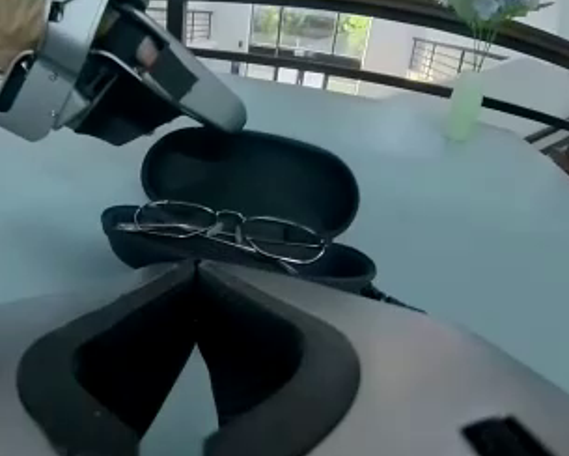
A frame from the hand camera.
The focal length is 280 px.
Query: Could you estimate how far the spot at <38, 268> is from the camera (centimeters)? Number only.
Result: 14.7
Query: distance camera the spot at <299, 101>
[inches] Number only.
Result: 20.5
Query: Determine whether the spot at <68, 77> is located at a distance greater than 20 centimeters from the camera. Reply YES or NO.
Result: NO
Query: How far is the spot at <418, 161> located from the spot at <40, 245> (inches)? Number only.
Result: 17.1
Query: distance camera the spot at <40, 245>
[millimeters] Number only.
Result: 158
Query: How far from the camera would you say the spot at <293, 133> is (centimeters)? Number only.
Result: 38.9
